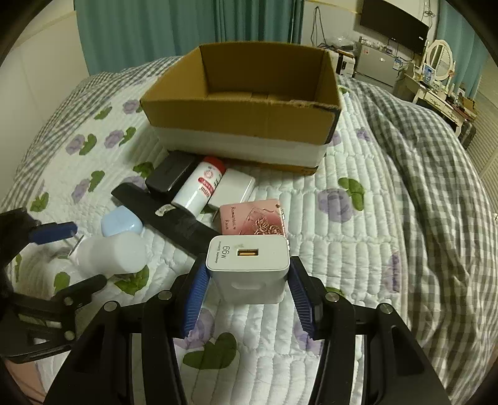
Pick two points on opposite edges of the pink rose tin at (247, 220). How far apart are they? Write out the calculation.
Real size ≈ 6.5 cm
Endpoints: (220, 224), (283, 217)
Size in the image = sqrt((283 - 220)^2 + (224 - 217)^2) = 63 px
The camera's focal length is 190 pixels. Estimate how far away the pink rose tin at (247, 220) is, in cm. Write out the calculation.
Depth = focal length * real size / size in the image = 190 * 6.5 / 63 = 19.6 cm
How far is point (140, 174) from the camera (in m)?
0.24
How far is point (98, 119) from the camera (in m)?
0.26
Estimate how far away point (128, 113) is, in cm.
29.6
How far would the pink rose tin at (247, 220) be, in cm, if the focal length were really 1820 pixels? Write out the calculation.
Depth = focal length * real size / size in the image = 1820 * 6.5 / 63 = 187.8 cm
